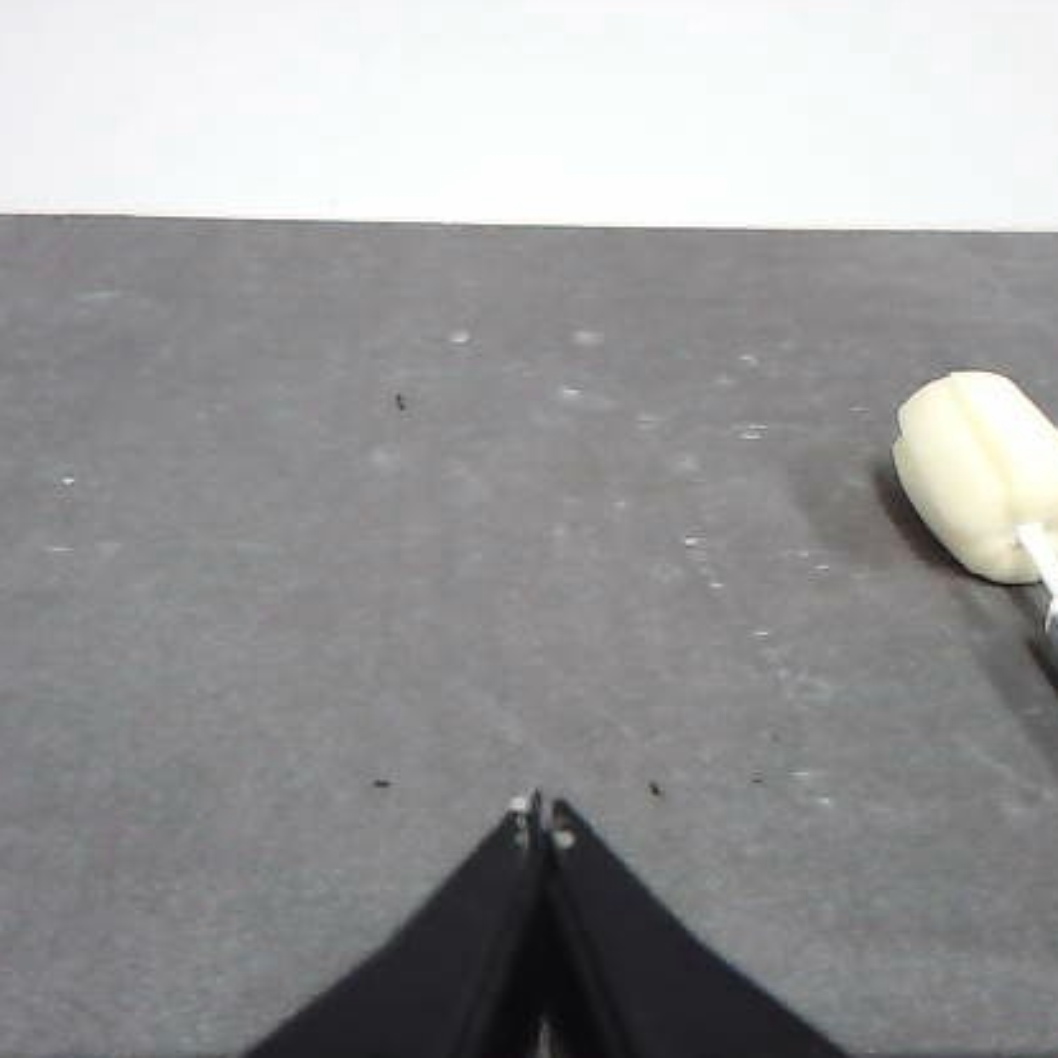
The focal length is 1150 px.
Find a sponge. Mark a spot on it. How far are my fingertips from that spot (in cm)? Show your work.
Where the fingertips would meet: pixel (551, 884), depth: about 12.3 cm
Sponge: pixel (985, 465), depth: about 39.1 cm
Forward = object depth - fingertip depth = 39.1 - 12.3 = 26.8 cm
Right of the fingertips: about 14.8 cm
Down from the fingertips: about -7.7 cm
Straight-line distance = sqrt(forward^2 + right^2 + down^2) = sqrt(26.8^2 + 14.8^2 + (-7.7)^2) = 31.6 cm
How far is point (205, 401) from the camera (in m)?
0.501
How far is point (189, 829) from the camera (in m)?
0.290
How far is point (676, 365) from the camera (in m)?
0.559
